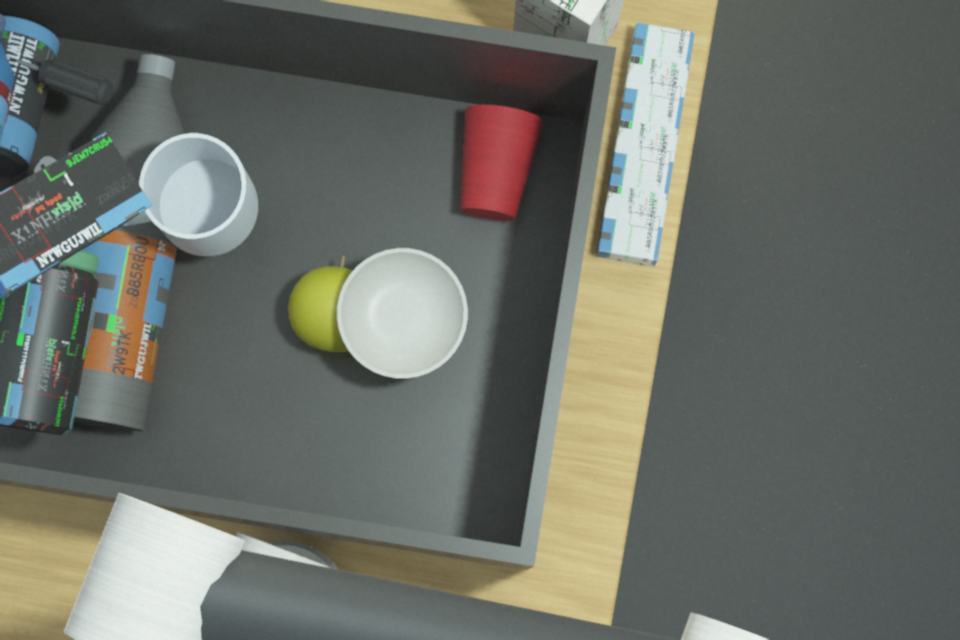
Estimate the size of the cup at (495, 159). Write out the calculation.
Actual size ≈ 9.4 cm
Edge pixels: (486, 218), (505, 107)
Apparent size = √((505 − 486)² + (218 − 107)²) = 113 px
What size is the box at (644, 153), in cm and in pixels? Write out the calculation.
Actual size ≈ 20.5 cm
Edge pixels: (626, 262), (665, 27)
Apparent size = √((665 − 626)² + (262 − 27)²) = 238 px
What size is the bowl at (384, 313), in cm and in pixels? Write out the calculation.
Actual size ≈ 10.5 cm
Edge pixels: (337, 313), (466, 313)
Apparent size = 466 − 337 = 129 px
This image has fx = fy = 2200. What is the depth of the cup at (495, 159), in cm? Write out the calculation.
Distance from the camera = focal length × actual size ÷ apparent size = 2200 × 9.4 ÷ 113 = 183.0 cm
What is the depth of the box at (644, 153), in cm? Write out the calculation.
Distance from the camera = focal length × actual size ÷ apparent size = 2200 × 20.5 ÷ 238 = 189.5 cm
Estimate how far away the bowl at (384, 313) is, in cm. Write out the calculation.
Distance from the camera = focal length × actual size ÷ apparent size = 2200 × 10.5 ÷ 129 = 179.1 cm
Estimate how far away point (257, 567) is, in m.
1.29
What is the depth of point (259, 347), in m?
1.87
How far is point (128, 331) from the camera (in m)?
1.79
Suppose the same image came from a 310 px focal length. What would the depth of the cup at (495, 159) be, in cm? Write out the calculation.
Distance from the camera = focal length × actual size ÷ apparent size = 310 × 9.4 ÷ 113 = 25.8 cm
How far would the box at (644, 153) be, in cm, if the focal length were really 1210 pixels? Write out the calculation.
Distance from the camera = focal length × actual size ÷ apparent size = 1210 × 20.5 ÷ 238 = 104.2 cm
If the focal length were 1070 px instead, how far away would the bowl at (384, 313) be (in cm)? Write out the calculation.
Distance from the camera = focal length × actual size ÷ apparent size = 1070 × 10.5 ÷ 129 = 87.1 cm
